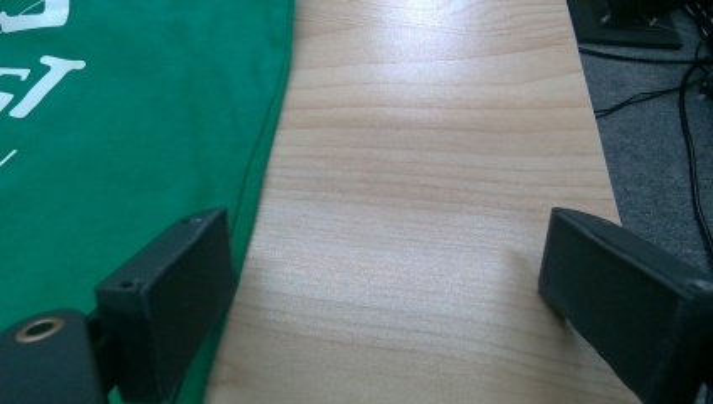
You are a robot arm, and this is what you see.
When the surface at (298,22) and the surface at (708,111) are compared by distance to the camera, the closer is the surface at (298,22).
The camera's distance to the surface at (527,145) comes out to 4.8 inches.
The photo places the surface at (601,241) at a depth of 2.7 inches.
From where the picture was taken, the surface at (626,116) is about 41.5 inches away.
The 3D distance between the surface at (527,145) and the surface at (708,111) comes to 53.5 inches.
